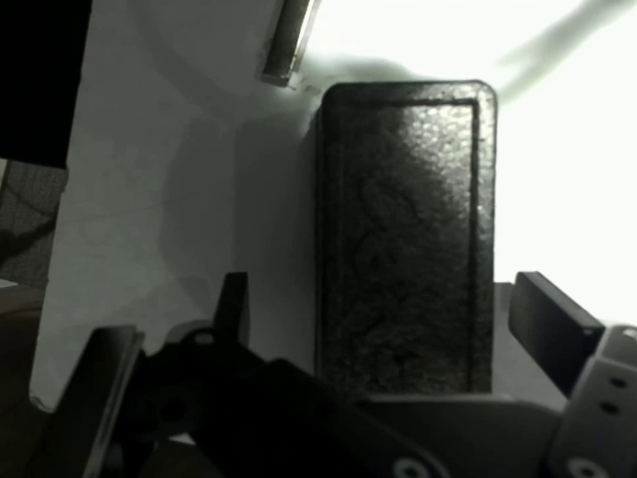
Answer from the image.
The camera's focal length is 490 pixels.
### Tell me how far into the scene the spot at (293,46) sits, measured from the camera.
17.2 cm

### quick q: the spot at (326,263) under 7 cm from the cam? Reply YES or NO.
NO

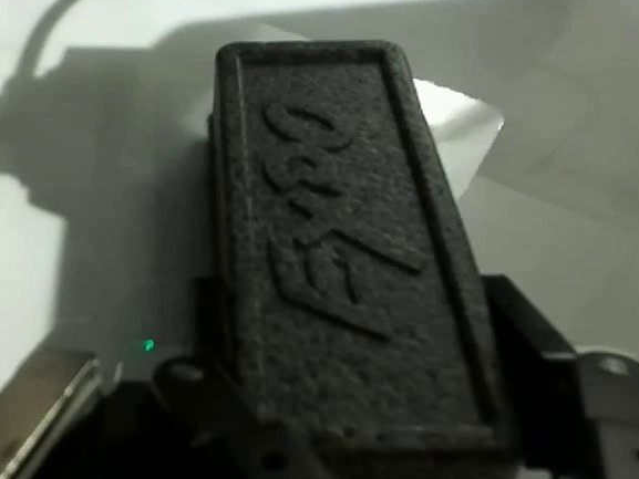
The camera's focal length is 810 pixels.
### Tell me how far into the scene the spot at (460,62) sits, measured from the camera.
30.3 cm

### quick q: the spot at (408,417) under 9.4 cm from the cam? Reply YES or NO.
NO

